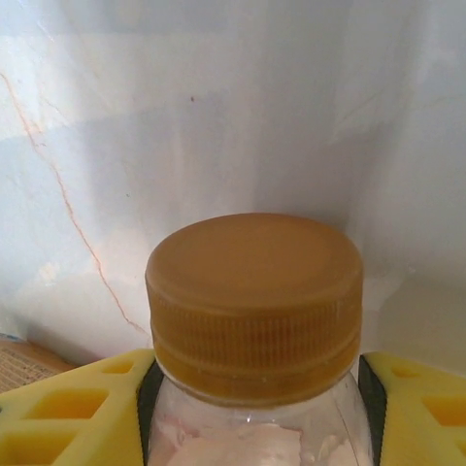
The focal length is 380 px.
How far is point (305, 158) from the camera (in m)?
0.084
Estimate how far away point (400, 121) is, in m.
0.071
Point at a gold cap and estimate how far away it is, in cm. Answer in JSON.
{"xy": [254, 293], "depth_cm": 6.6}
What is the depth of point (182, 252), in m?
0.078
